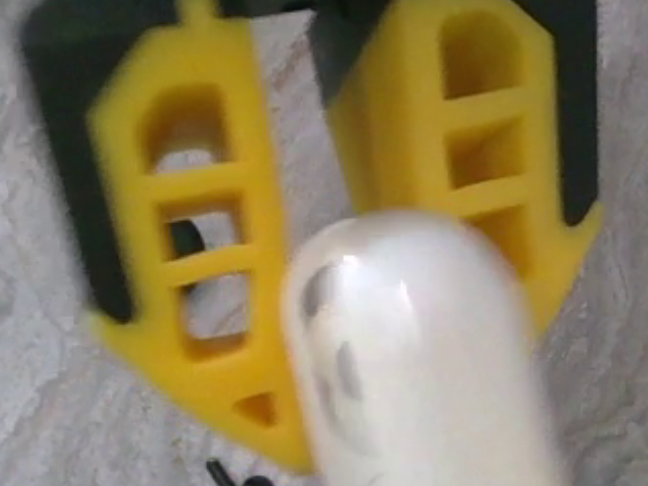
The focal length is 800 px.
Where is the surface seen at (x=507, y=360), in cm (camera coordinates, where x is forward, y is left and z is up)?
(9.0, -2.1, -1.3)

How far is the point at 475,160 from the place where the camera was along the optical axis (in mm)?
108

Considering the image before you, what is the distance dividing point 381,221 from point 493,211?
0.056 feet

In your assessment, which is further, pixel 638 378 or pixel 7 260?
pixel 638 378

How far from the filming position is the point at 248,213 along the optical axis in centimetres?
9.5

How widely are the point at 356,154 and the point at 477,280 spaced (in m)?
0.039

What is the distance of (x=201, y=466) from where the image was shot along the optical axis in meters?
0.340

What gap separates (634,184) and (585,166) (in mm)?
363

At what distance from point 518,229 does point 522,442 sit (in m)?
0.031

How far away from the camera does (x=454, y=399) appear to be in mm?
86

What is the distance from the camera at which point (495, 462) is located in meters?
0.086

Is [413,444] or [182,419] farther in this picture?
[182,419]

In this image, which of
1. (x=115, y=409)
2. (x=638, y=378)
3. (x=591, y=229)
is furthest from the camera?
(x=638, y=378)

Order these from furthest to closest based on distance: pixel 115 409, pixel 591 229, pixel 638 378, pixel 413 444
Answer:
pixel 638 378, pixel 115 409, pixel 591 229, pixel 413 444

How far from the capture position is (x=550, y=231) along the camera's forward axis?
0.106m

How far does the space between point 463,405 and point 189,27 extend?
5.1 centimetres

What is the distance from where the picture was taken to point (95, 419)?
0.341 meters

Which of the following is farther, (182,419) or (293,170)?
(293,170)

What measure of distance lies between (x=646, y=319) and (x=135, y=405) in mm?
258

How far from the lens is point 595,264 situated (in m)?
0.415

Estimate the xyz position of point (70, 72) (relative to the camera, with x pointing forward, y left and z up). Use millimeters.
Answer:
(87, 27, 18)

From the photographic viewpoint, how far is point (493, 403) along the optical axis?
0.087 meters

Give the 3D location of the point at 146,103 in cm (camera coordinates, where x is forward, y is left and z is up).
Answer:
(8.9, 2.0, 1.5)
